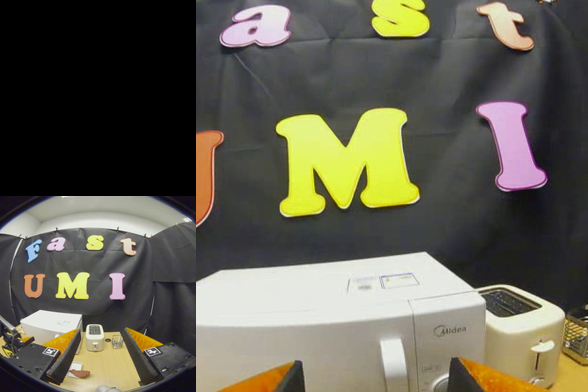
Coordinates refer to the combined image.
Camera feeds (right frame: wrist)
Say whether the surface at (x=318, y=145) is located less than 300 mm from the camera that shot this. Answer: No.
Compute the norm of the vector from the surface at (x=350, y=99) to the toaster at (x=525, y=344). No need to be exact. Tell me briefly. Answer: Estimated: 725 mm.
Please determine how far apart the microwave at (x=309, y=354) and the surface at (x=559, y=203) are. No need to be exact. Tell me briefly. Answer: Close to 780 mm.
How far does the handle at (x=394, y=388) sit from the surface at (x=444, y=387)? No need to be exact. Tell me briefly. Answer: Around 57 mm, point to point.
depth from camera for the toaster at (x=525, y=344)
No need to be exact. Tell me briefly. Answer: Roughly 307 mm from the viewpoint.
